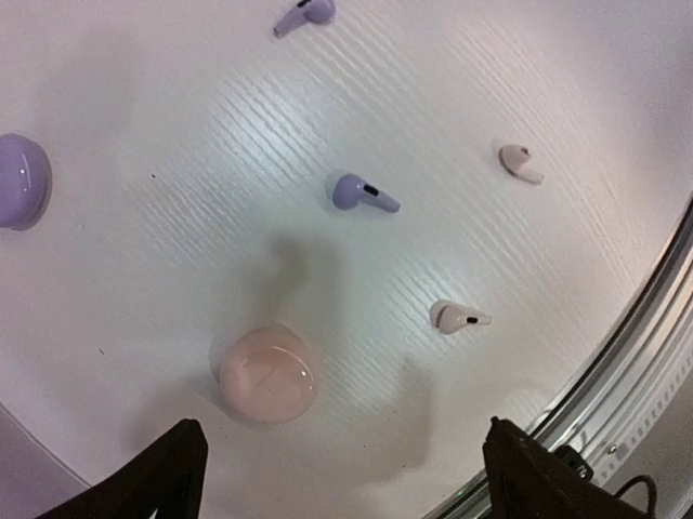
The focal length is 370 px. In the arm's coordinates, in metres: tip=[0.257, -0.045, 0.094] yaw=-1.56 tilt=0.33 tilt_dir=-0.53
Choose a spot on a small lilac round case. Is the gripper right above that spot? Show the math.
Small lilac round case: at (25, 167)
Where the gripper would land: (312, 332)
Error right in the picture: about -0.148 m
Error up in the picture: about 0.089 m
Picture right, in the arm's axes = (cos(yaw), sin(yaw)) = (cos(-1.56), sin(-1.56)) = (0.011, -1.000)
Picture up, in the arm's axes = (-sin(yaw), cos(yaw)) = (1.000, 0.011)
Move = error right * picture right + error up * picture up = -0.148 * (0.011, -1.000) + 0.089 * (1.000, 0.011) = (0.087, 0.149) m
New position = tip + move = (0.257, -0.045) + (0.087, 0.149) = (0.344, 0.104) m
Distance to move = sqrt(0.087^2 + 0.149^2) = 0.173 m
Lined up (within 0.02 m)? 0.173 >= 0.02, so no
